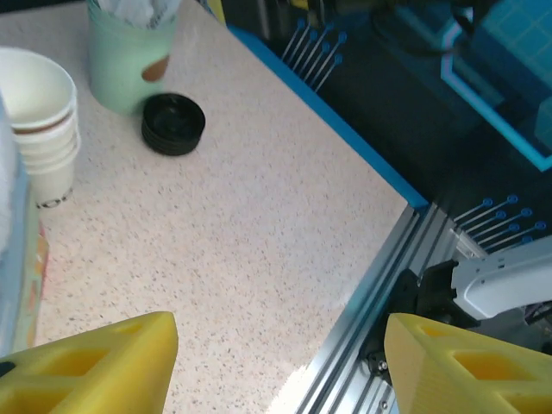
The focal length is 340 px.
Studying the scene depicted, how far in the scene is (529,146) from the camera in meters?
0.586

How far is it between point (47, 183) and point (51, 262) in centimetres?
10.0

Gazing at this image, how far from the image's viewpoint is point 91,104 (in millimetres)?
509

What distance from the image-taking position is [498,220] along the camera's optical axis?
68.6cm

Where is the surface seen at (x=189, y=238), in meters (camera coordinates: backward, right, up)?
(-0.472, -0.122, -0.045)

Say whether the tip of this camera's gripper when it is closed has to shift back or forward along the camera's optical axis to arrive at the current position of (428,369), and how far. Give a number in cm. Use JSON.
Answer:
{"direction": "back", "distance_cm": 2.4}

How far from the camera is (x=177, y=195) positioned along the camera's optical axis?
496mm

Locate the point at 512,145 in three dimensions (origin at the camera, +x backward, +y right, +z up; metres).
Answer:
(-0.600, 0.428, 0.110)

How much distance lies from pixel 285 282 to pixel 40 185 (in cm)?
33.0

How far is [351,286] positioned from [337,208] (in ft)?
0.481

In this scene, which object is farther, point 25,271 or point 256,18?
point 25,271

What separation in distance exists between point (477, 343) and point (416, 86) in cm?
66.9

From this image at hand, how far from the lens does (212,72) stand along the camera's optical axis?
654 millimetres

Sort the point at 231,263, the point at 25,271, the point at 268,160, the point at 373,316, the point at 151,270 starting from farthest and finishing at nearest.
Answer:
the point at 268,160
the point at 373,316
the point at 231,263
the point at 151,270
the point at 25,271

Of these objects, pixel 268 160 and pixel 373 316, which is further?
pixel 268 160

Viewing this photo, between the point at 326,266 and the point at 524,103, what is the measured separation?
431mm

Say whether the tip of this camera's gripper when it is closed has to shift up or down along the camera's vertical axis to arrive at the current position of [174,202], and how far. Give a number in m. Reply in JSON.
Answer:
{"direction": "up", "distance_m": 0.040}

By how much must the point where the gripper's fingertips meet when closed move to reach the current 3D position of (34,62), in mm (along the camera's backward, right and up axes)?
(-213, -223, 167)

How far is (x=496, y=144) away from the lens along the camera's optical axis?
61.6 cm

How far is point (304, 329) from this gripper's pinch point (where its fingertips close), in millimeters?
412

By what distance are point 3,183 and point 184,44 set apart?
55.2 cm

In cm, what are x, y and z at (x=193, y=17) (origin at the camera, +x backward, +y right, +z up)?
(-71.3, -17.6, 40.4)

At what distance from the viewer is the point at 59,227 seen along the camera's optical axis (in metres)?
0.408

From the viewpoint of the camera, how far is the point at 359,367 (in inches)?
19.07

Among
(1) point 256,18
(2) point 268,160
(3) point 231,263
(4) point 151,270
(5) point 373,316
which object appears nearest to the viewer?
(1) point 256,18

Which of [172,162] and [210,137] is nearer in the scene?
[172,162]

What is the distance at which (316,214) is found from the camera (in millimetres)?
592
